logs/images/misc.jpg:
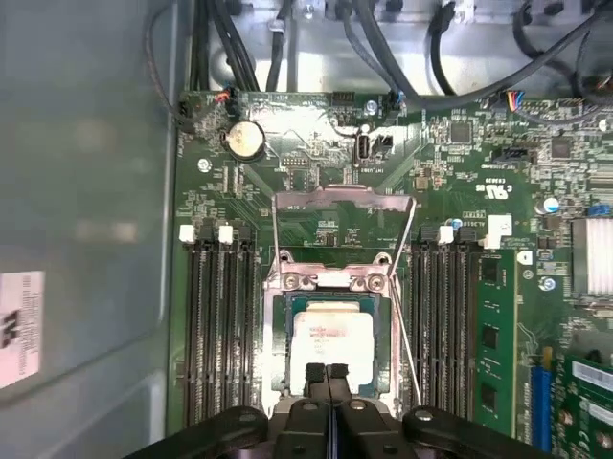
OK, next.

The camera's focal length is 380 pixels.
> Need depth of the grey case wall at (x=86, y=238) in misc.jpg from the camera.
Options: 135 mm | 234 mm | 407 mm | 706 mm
135 mm
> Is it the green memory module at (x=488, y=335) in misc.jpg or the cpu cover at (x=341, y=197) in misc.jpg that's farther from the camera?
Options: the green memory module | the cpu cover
the green memory module
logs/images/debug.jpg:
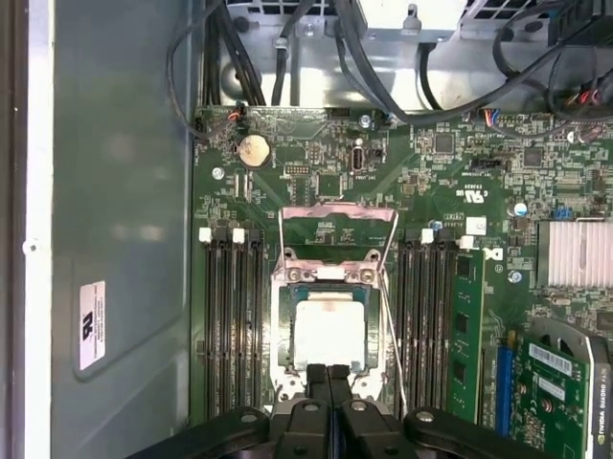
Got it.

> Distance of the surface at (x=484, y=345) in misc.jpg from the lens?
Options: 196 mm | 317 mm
196 mm
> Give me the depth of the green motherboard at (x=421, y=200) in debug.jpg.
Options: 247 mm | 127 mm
247 mm
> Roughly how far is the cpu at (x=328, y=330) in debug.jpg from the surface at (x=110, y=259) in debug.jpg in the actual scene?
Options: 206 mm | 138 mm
138 mm
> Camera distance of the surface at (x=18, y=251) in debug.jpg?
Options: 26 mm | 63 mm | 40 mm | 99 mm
99 mm
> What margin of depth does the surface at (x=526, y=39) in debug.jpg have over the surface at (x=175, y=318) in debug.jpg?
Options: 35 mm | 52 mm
35 mm
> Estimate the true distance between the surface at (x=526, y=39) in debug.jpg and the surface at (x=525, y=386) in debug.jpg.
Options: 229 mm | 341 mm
229 mm
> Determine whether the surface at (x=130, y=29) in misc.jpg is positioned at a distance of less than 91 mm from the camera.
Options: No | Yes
No
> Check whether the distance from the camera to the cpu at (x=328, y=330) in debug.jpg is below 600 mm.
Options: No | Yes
Yes
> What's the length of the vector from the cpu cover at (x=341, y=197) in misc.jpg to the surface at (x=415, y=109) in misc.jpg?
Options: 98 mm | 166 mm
98 mm
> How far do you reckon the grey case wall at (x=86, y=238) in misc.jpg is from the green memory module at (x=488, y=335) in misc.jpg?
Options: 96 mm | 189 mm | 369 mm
189 mm
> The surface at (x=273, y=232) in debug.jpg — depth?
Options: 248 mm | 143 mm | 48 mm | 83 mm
248 mm
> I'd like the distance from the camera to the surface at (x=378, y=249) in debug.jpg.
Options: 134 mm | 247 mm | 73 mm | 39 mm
247 mm
